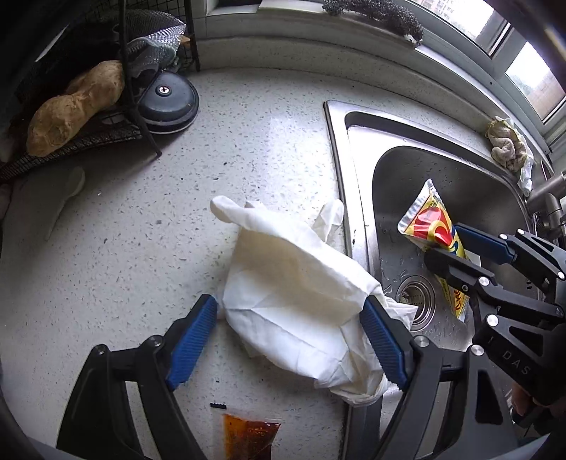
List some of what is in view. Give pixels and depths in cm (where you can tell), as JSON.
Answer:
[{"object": "black wire rack", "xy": [124, 52]}, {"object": "rag", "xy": [508, 143]}, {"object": "dark round lid", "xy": [170, 103], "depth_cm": 12.8}, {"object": "red sauce sachet", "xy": [249, 437]}, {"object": "crumpled white plastic bag", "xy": [294, 283], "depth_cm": 10.3}]

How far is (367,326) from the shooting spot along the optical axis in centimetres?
9.6

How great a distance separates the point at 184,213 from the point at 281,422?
0.486 ft

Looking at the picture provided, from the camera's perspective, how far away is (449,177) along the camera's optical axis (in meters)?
0.198

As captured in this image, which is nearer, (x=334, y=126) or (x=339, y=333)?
(x=339, y=333)

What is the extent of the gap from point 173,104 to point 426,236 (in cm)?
20.9

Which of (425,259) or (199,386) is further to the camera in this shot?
(425,259)

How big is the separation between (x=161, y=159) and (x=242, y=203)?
0.079 meters

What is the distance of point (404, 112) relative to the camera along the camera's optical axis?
7.75 inches

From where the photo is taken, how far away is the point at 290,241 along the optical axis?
0.093 m

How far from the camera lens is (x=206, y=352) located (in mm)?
107

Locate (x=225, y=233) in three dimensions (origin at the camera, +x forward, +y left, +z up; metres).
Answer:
(0.129, 0.037, 0.003)

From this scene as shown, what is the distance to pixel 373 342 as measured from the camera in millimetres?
87

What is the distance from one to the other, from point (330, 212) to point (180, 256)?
0.097 meters

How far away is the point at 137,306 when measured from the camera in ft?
0.355

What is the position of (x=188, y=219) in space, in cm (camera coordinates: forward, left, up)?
(12.9, 6.3, 1.2)

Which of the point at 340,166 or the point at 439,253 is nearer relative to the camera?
the point at 439,253

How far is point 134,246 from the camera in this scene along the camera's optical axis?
0.119 metres
